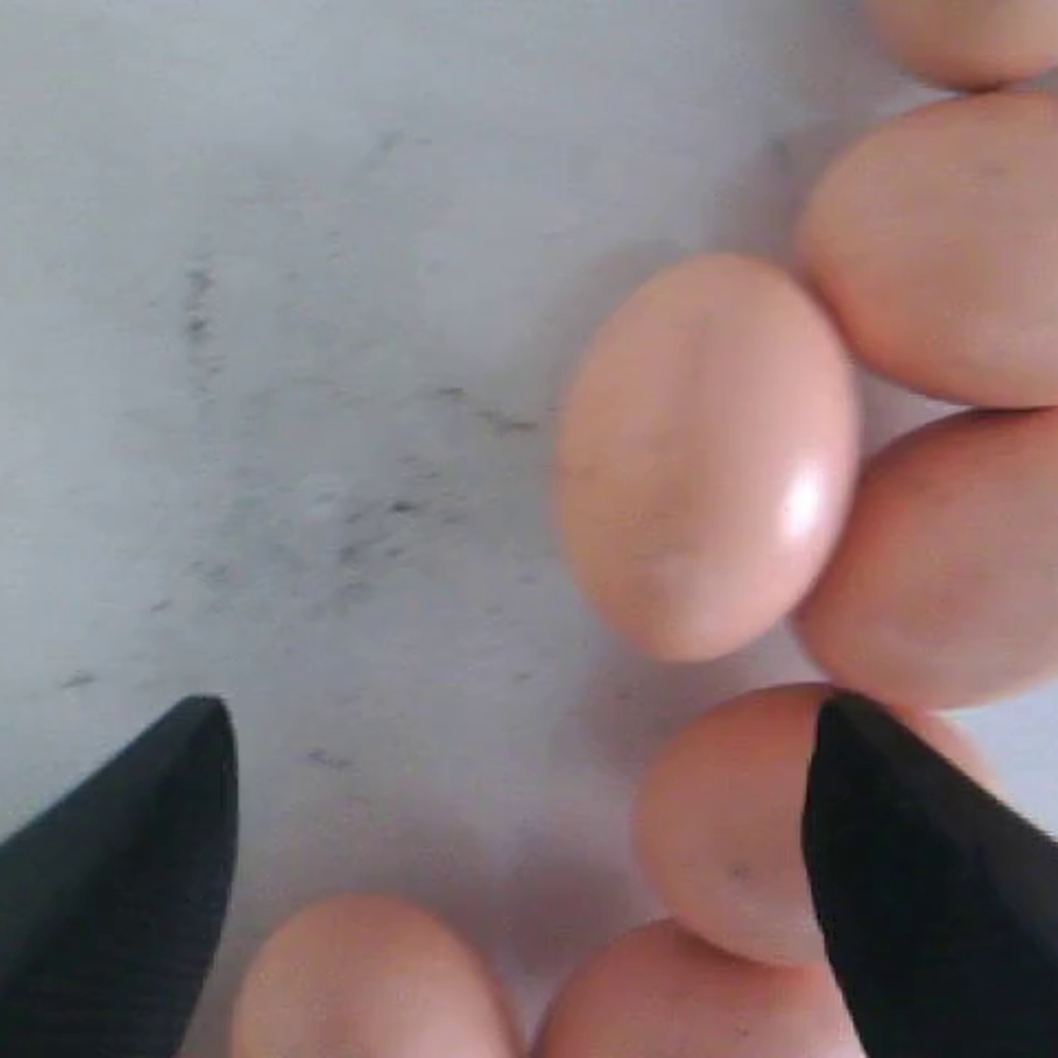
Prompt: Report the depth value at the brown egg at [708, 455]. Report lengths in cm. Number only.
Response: 13.5

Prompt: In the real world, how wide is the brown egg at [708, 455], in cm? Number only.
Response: 4.0

